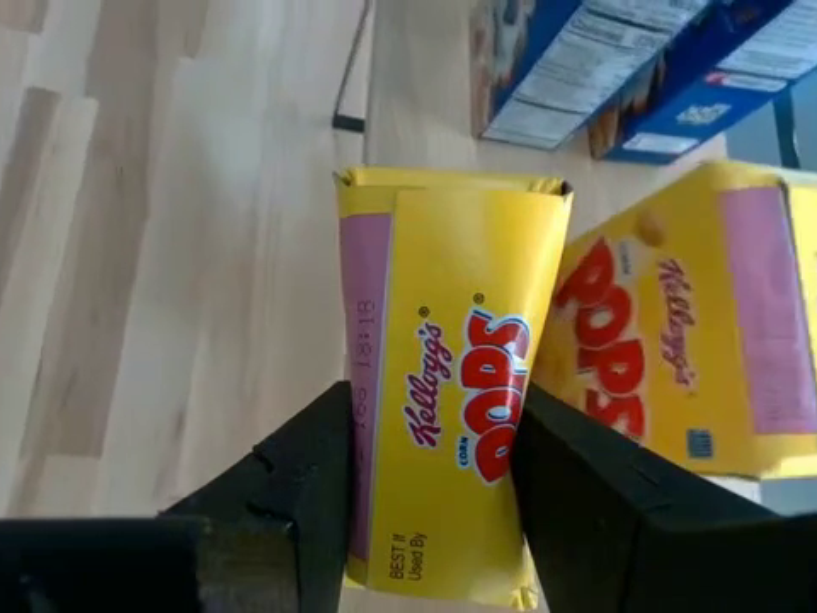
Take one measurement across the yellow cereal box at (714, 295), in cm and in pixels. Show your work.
True span ≈ 6.9 cm
Edge pixels: (711, 164), (720, 473)
Apparent span = √((720 − 711)² + (473 − 164)²) = 309 px
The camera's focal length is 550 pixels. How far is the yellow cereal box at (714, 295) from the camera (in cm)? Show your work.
Distance from the camera = focal length × true span / apparent span = 550 × 6.9 / 309 = 12.3 cm
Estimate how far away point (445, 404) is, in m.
0.084
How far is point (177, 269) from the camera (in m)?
0.356
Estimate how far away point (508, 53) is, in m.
0.224
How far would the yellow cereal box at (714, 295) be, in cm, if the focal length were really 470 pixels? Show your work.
Distance from the camera = focal length × true span / apparent span = 470 × 6.9 / 309 = 10.5 cm
